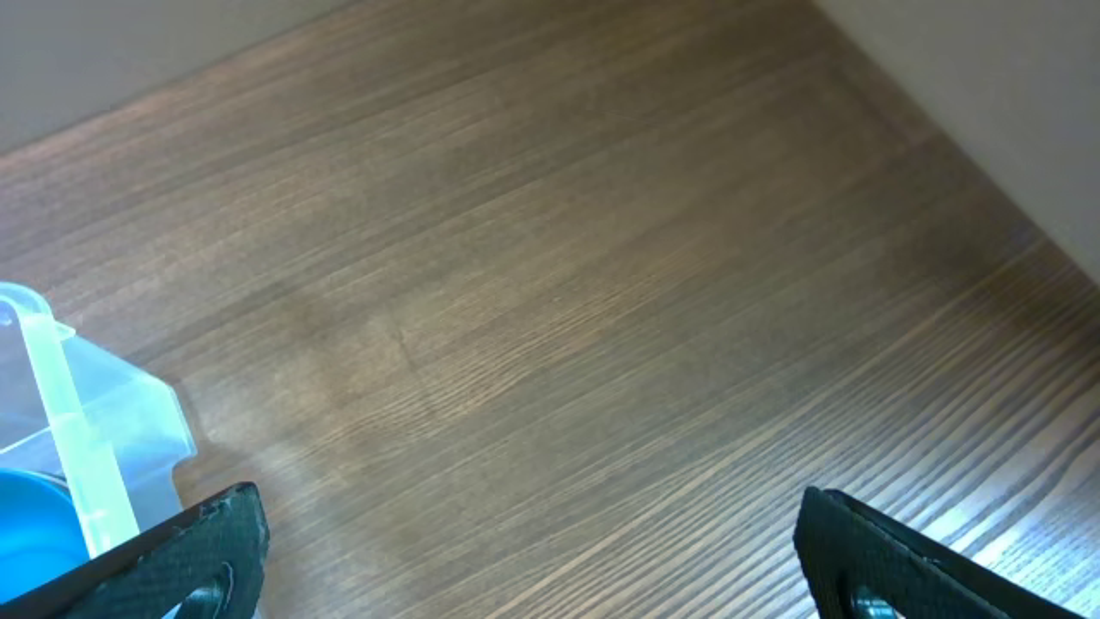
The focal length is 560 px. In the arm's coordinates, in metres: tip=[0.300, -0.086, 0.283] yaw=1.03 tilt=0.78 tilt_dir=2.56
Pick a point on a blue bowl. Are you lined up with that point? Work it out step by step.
Blue bowl: at (43, 549)
Where the gripper would land, going straight down: (528, 510)
Error right in the picture ≈ -0.284 m
Error up in the picture ≈ -0.025 m
Picture right, in the arm's axes = (cos(yaw), sin(yaw)) = (cos(1.03), sin(1.03)) = (0.515, 0.857)
Picture up, in the arm's axes = (-sin(yaw), cos(yaw)) = (-0.857, 0.515)
Move = error right · picture right + error up · picture up = -0.284 · (0.515, 0.857) + (-0.025) · (-0.857, 0.515) = (-0.125, -0.256) m
Target = tip + move = (0.300, -0.086) + (-0.125, -0.256) = (0.175, -0.342) m
Distance to move = √((-0.125)² + (-0.256)²) = 0.285 m
Lined up (within 0.02 m)? 0.285 ≥ 0.02, so no
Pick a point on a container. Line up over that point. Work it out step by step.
Container: at (93, 423)
Where the gripper would land, going straight down: (528, 510)
Error right in the picture ≈ -0.214 m
Error up in the picture ≈ 0.037 m
Picture right, in the arm's axes = (cos(yaw), sin(yaw)) = (cos(1.03), sin(1.03)) = (0.515, 0.857)
Picture up, in the arm's axes = (-sin(yaw), cos(yaw)) = (-0.857, 0.515)
Move = error right · picture right + error up · picture up = -0.214 · (0.515, 0.857) + 0.037 · (-0.857, 0.515) = (-0.142, -0.164) m
Target = tip + move = (0.300, -0.086) + (-0.142, -0.164) = (0.158, -0.250) m
Distance to move = √((-0.142)² + (-0.164)²) = 0.217 m
Already lined up (within 0.02 m)? 0.217 ≥ 0.02, so no
